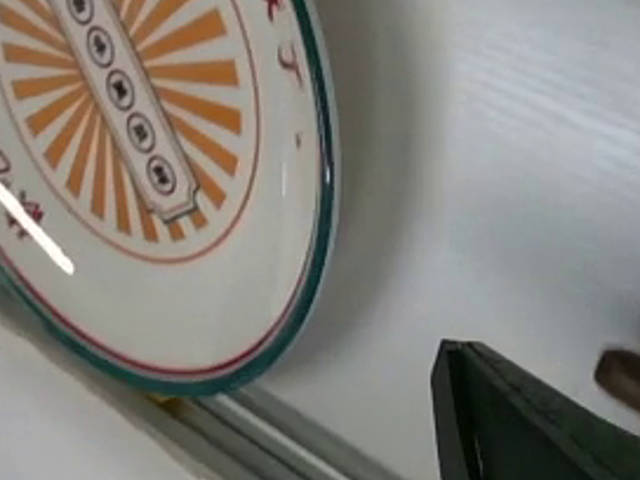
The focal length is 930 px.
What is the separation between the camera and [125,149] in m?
0.283

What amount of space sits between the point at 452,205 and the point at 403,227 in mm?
17

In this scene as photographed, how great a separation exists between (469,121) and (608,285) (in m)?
0.045

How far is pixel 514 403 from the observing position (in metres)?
0.116

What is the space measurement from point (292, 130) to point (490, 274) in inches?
2.29

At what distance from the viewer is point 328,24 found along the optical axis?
0.220 m

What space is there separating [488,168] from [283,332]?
7.0 cm

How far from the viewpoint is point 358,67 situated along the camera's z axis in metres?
0.219

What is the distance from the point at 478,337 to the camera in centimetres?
22.6

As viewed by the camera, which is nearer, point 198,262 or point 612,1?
point 612,1

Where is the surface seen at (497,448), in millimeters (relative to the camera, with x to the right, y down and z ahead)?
(23, 27, 124)

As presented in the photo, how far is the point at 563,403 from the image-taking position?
115 mm

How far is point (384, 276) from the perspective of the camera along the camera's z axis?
0.239 m

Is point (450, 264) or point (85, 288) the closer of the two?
point (450, 264)

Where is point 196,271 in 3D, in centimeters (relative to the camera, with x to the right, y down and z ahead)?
(-3.8, 1.0, 28.0)

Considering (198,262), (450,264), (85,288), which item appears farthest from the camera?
(85,288)

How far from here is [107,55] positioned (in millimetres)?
271

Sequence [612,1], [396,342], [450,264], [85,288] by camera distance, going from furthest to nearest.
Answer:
[85,288] → [396,342] → [450,264] → [612,1]

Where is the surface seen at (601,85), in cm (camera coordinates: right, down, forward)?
(5.4, -3.0, 18.3)

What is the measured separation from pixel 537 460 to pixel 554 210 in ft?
0.336

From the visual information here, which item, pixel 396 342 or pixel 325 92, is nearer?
pixel 325 92

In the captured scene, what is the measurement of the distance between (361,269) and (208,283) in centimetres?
5.5

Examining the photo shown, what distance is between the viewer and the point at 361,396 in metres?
0.263
